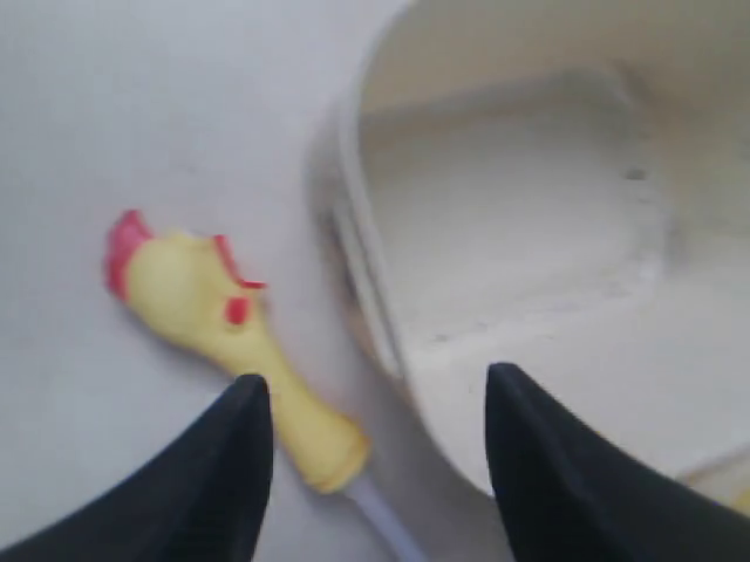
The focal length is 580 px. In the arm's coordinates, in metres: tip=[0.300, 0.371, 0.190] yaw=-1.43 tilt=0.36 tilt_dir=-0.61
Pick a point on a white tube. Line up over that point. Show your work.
White tube: at (375, 508)
Where the gripper would land: (274, 280)
Offset right in the picture ≈ 0.062 m
Offset up in the picture ≈ -0.141 m
Picture right, in the arm's axes = (cos(yaw), sin(yaw)) = (cos(-1.43), sin(-1.43)) = (0.140, -0.990)
Picture up, in the arm's axes = (-sin(yaw), cos(yaw)) = (0.990, 0.140)
Move = offset right × picture right + offset up × picture up = 0.062 × (0.140, -0.990) + (-0.141) × (0.990, 0.140) = (-0.131, -0.081) m
Goal = tip + move = (0.300, 0.371) + (-0.131, -0.081) = (0.169, 0.290) m
Length of the move = √((-0.131)² + (-0.081)²) = 0.154 m
Lined up before moving (within 0.02 m)? 0.154 ≥ 0.02, so no
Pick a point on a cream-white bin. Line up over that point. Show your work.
Cream-white bin: at (516, 224)
Where the gripper would land: (274, 280)
Offset right in the picture ≈ 0.152 m
Offset up in the picture ≈ 0.034 m
Picture right, in the arm's axes = (cos(yaw), sin(yaw)) = (cos(-1.43), sin(-1.43)) = (0.140, -0.990)
Picture up, in the arm's axes = (-sin(yaw), cos(yaw)) = (0.990, 0.140)
Move = offset right × picture right + offset up × picture up = 0.152 × (0.140, -0.990) + 0.034 × (0.990, 0.140) = (0.055, -0.146) m
Goal = tip + move = (0.300, 0.371) + (0.055, -0.146) = (0.355, 0.225) m
Length of the move = √(0.055² + (-0.146)²) = 0.156 m
Lined up before moving (within 0.02 m)? 0.156 ≥ 0.02, so no
